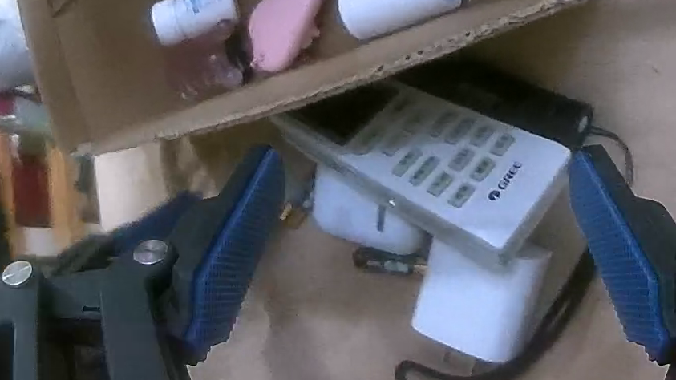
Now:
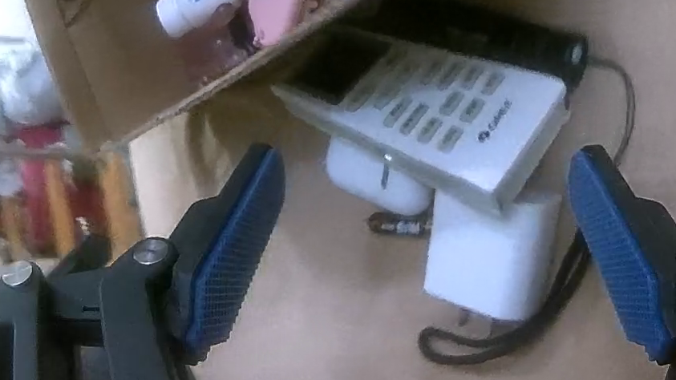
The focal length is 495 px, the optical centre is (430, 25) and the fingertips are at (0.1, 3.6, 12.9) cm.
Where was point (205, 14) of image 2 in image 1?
[203, 26]
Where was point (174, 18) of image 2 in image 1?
[169, 25]
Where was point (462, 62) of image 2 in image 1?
[473, 119]
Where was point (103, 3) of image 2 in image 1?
out of view
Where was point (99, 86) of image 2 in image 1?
[81, 82]
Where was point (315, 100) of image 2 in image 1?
[318, 136]
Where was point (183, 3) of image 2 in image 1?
[180, 12]
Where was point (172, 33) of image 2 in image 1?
[164, 40]
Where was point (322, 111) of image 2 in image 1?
[327, 149]
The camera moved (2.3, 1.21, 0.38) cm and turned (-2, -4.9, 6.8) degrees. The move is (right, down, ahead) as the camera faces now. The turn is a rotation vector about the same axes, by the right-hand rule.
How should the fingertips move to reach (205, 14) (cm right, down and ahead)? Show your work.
Same point in image 1: (203, 26)
Lens distortion: noticeable, but triangulation still works here
Corrected for the turn = (203, 26) rotated by (2, 4.9, -6.8) degrees = (253, 33)
Disparity in x = 253 − 205 = 48 px
Pixels from centre = 253 − 430 = -177 px
Depth = (focal length × move right − pixels from centre × move ahead) / disparity = (495 × 2.3 − (-177) × 0.38) / 48 = (1138.5 − (-67.26)) / 48 = 1205.76 / 48 = 25.1 cm
Right of the camera ≈ -12.4 cm
Down from the camera ≈ -0.7 cm
Offset = (right, down, depth) − fingertips = (-12.4, -0.7, 25.1) − (0.1, 3.6, 12.9) = (-12.5, -4.3, 12.2) cm
Between the fingers? no
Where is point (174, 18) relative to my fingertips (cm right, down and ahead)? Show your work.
Same point in image 1: (169, 25)
Lens distortion: noticeable, but triangulation still works here
Corrected for the turn = (169, 25) rotated by (2, 4.9, -6.8) degrees = (222, 35)
Disparity in x = 222 − 174 = 48 px
Pixels from centre = 222 − 430 = -208 px
Depth = (focal length × move right − pixels from centre × move ahead) / disparity = (495 × 2.3 − (-208) × 0.38) / 48 = (1138.5 − (-79.04)) / 48 = 1217.54 / 48 = 25.4 cm
Right of the camera ≈ -14.6 cm
Down from the camera ≈ -0.5 cm
Offset = (right, down, depth) − fingertips = (-14.6, -0.5, 25.4) − (0.1, 3.6, 12.9) = (-14.7, -4.1, 12.5) cm
Between the fingers? no
